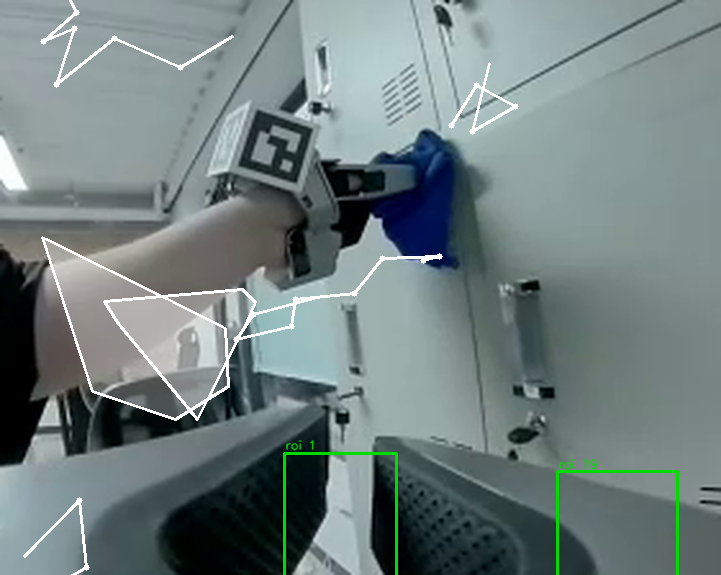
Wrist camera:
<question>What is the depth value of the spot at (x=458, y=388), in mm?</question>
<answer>about 421 millimetres</answer>
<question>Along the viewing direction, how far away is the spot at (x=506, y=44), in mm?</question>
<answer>about 321 millimetres</answer>
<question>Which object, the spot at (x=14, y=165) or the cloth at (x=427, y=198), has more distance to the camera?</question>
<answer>the spot at (x=14, y=165)</answer>
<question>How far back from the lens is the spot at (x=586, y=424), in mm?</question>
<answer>about 297 millimetres</answer>
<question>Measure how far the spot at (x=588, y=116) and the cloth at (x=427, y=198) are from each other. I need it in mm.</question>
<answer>about 175 millimetres</answer>
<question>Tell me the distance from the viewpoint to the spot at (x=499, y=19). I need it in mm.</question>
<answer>about 323 millimetres</answer>
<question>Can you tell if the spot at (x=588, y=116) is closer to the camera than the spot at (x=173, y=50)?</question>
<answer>yes</answer>
